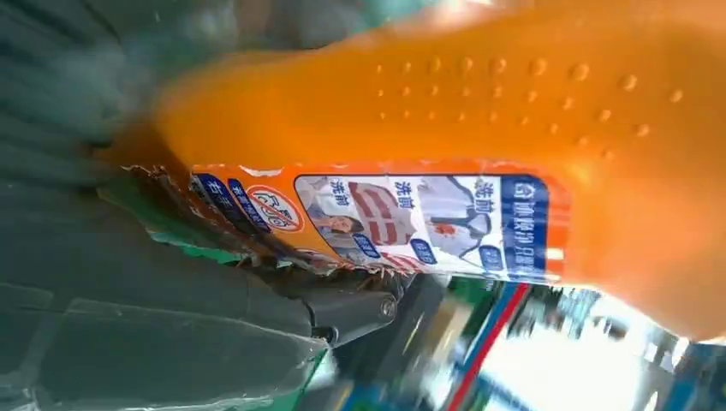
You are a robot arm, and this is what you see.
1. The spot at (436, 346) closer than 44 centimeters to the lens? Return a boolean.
False
